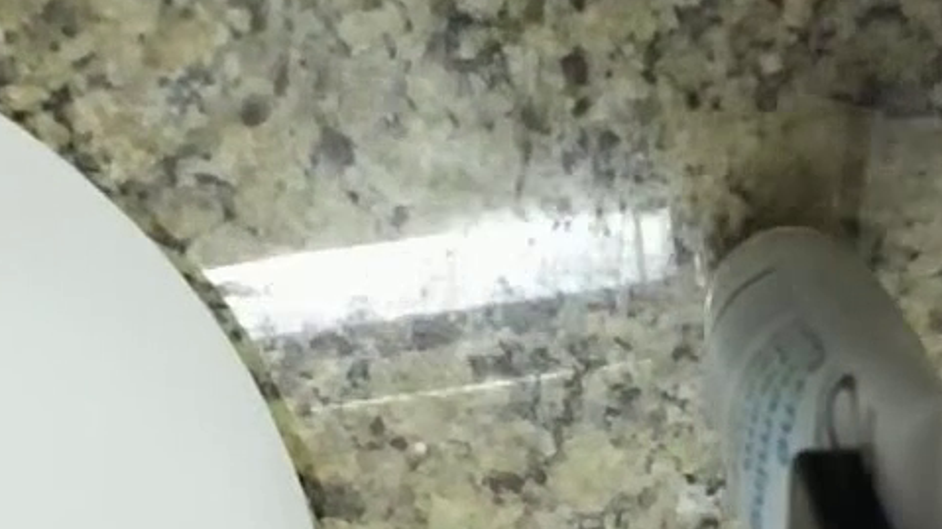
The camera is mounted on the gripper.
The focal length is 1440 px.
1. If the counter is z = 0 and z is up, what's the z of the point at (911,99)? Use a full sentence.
Relative to the counter, the height of the point at (911,99) is 0 mm.
